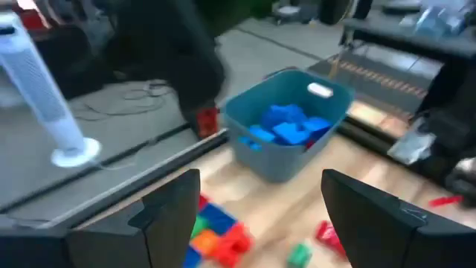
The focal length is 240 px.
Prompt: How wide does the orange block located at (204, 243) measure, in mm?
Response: 36

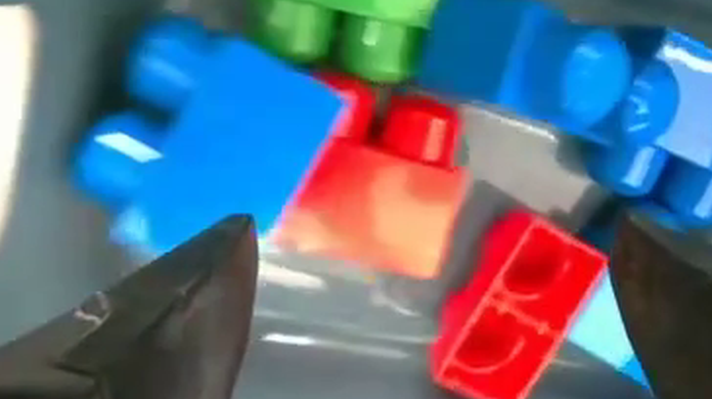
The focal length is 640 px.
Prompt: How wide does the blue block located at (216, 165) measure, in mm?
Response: 53

